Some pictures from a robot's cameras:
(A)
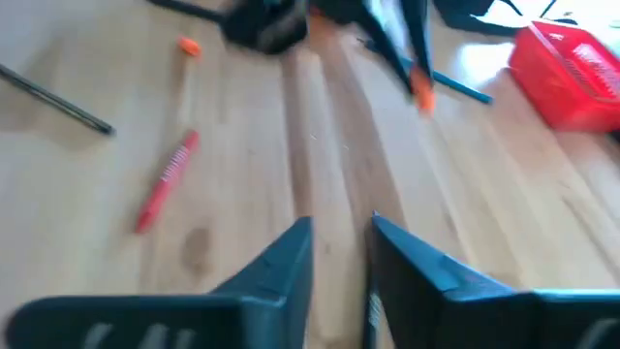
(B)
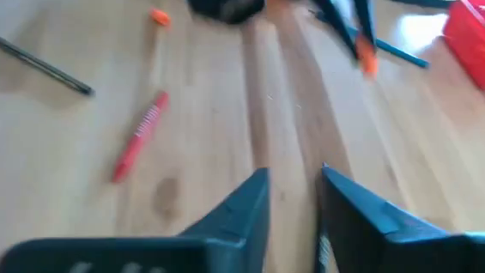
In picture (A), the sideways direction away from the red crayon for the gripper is right.
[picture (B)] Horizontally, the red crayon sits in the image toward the left.
